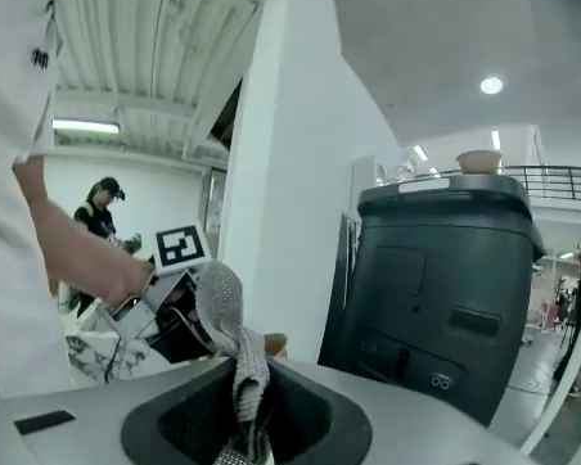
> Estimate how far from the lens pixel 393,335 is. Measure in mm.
471 mm
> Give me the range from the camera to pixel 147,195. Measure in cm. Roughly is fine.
269 cm
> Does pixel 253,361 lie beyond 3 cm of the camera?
yes
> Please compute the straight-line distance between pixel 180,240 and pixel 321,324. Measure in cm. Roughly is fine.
43 cm
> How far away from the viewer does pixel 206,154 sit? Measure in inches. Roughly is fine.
119 in
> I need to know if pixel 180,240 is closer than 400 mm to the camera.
yes
